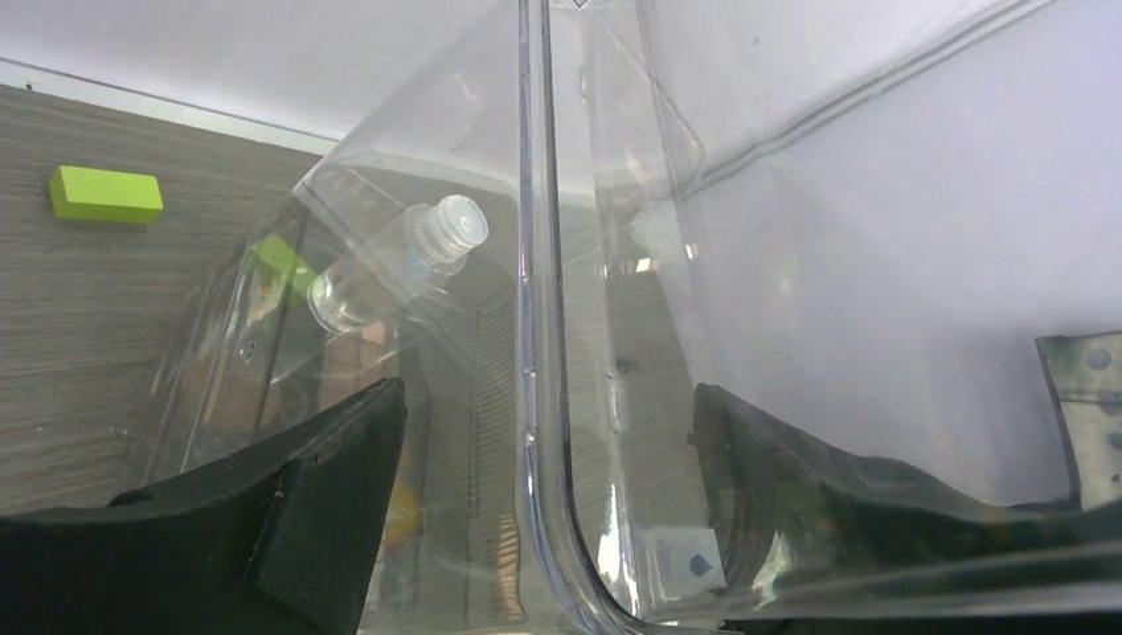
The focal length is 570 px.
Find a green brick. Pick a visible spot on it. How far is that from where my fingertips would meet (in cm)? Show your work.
Where the fingertips would meet: pixel (551, 389), depth ~ 14.9 cm
Green brick: pixel (95, 195), depth ~ 34.3 cm
Forward = object depth - fingertip depth = 34.3 - 14.9 = 19.4 cm
Right of the fingertips ~ -28.0 cm
Down from the fingertips ~ -9.5 cm
Distance = sqrt(forward**2 + right**2 + down**2) = sqrt(19.4**2 + (-28.0)**2 + (-9.5)**2) = 35.4 cm
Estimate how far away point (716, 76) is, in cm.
70.3
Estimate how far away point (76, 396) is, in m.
0.319
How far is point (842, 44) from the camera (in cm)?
74.0
